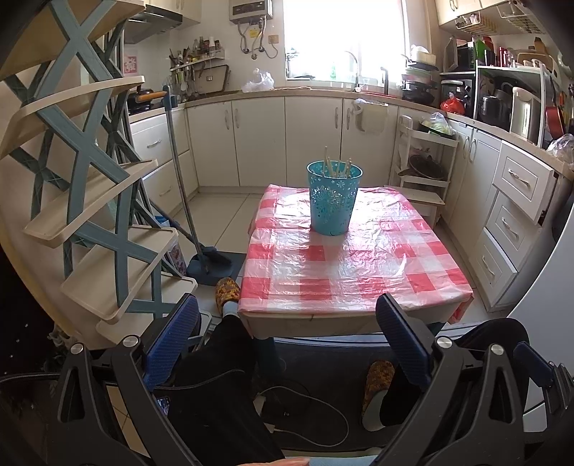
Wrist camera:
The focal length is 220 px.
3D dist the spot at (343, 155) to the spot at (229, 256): 3 ft.
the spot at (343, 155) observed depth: 5 ft.
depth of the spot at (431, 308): 1 ft.
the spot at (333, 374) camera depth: 2 ft.
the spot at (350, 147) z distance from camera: 4 ft.
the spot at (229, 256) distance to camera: 4 ft.
